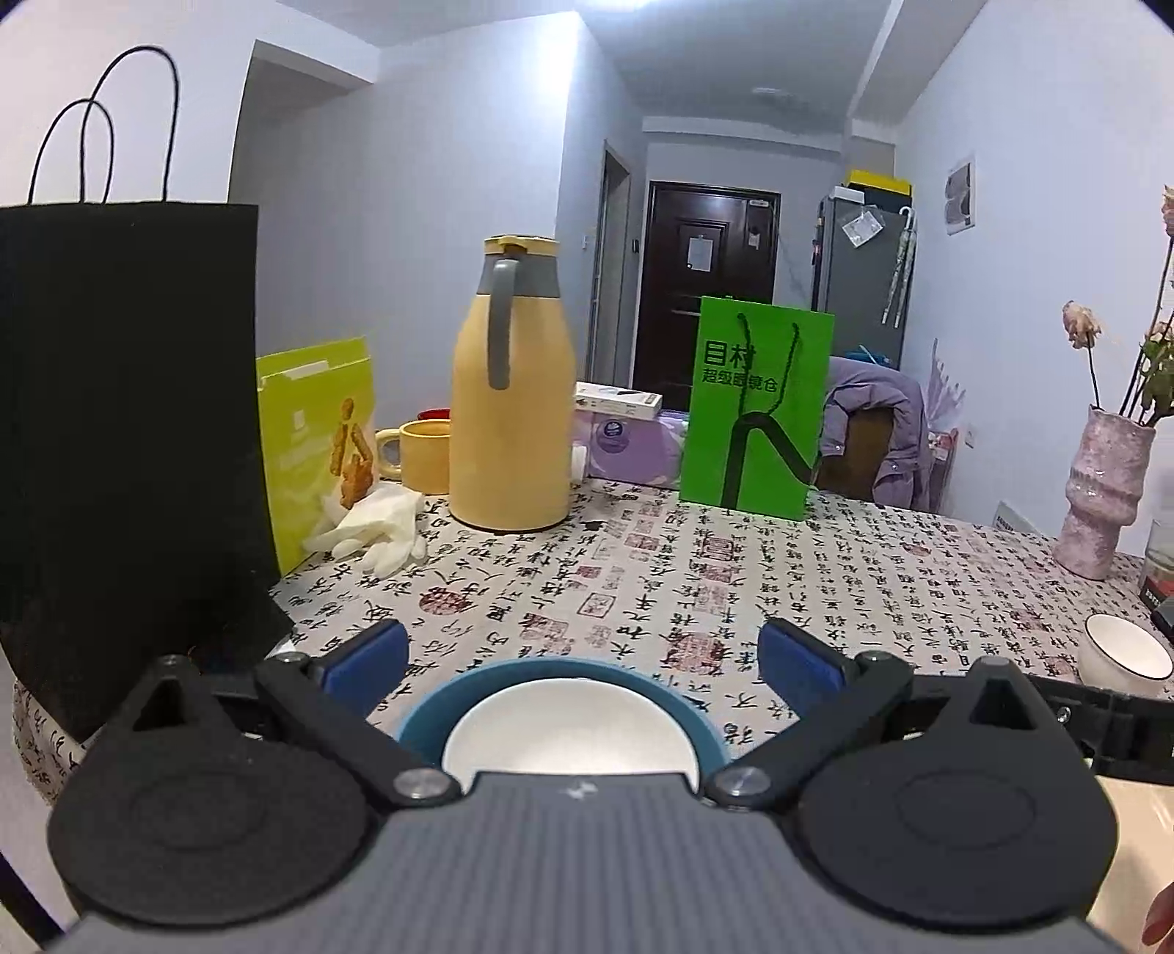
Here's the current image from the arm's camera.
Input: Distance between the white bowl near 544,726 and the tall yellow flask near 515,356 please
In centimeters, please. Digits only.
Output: 38
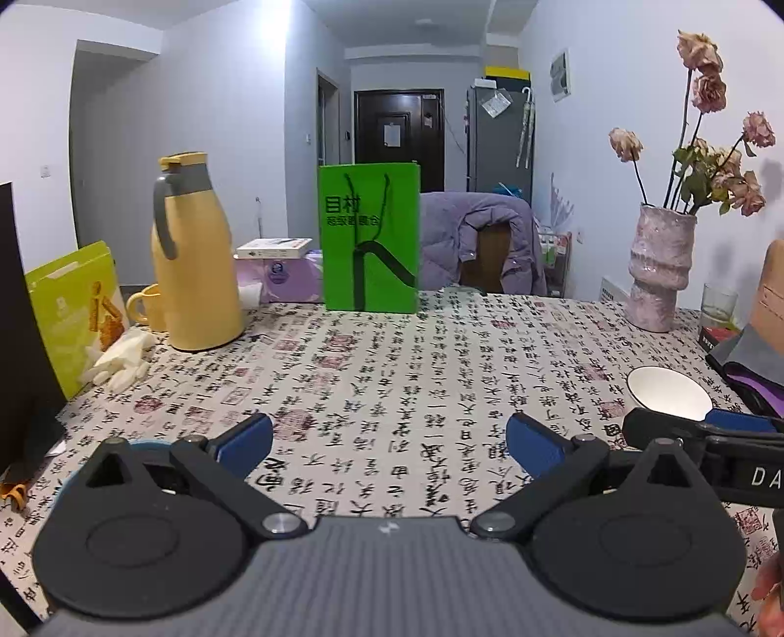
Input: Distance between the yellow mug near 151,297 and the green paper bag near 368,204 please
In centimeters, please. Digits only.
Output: 45
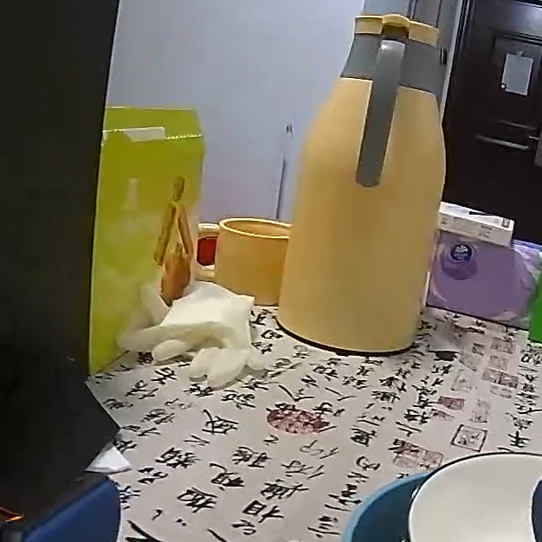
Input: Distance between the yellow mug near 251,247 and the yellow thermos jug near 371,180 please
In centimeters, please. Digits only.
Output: 19
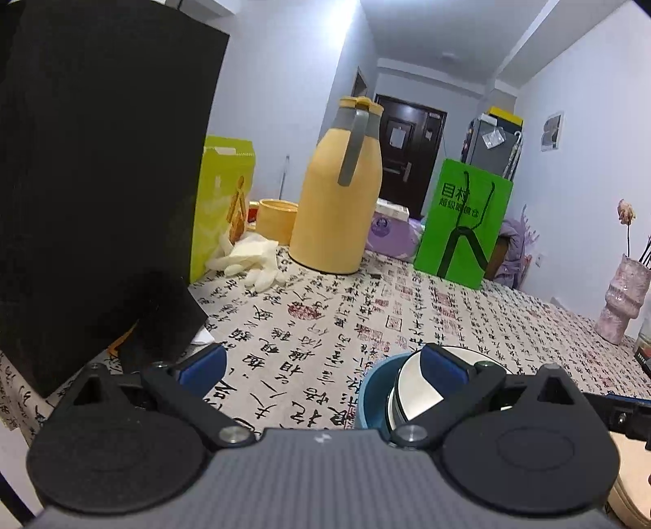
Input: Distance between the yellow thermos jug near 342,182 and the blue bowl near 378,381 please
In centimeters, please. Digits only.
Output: 35
